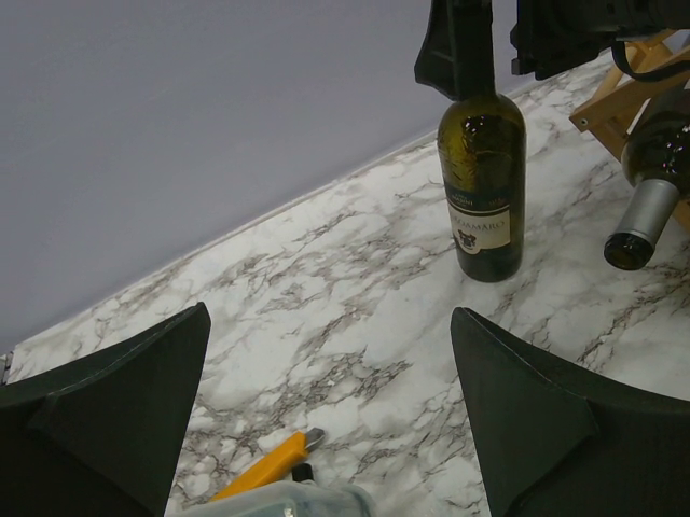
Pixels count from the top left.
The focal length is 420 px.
I need to know whether the wine bottle at pixel 482,124 is less than 120 mm from the hand's fingertips.
A. Yes
B. No
Answer: B.
